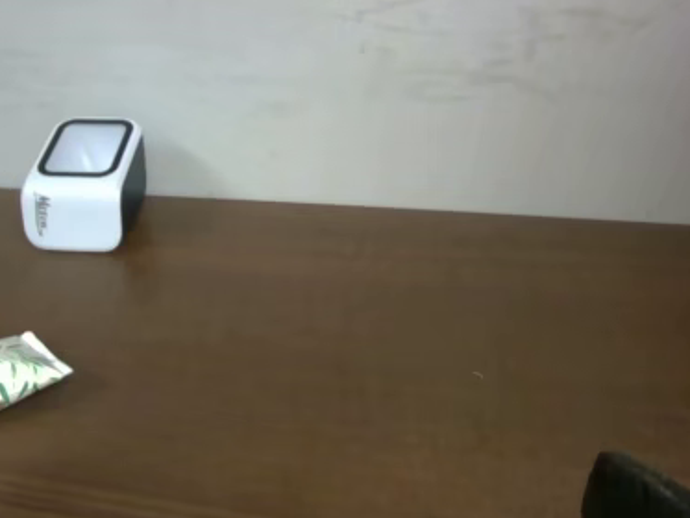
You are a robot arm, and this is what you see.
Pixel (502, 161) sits 0.61 m from the camera.
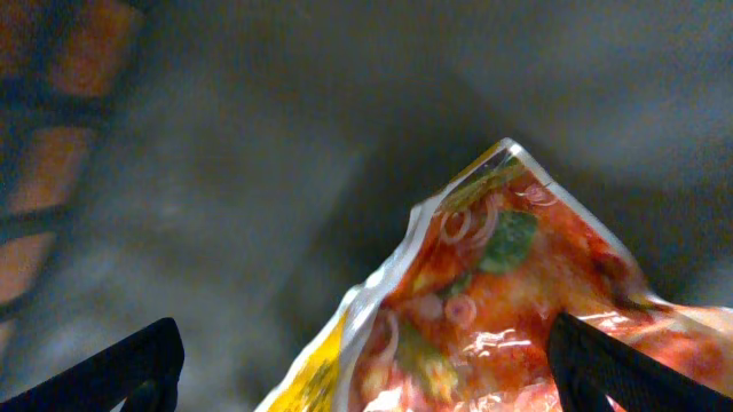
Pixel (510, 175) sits 0.11 m from the camera.
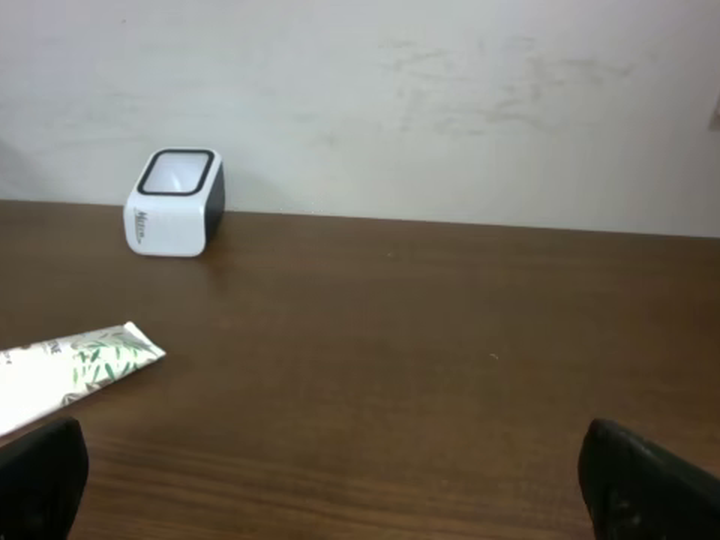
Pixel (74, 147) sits 0.62 m from the camera.
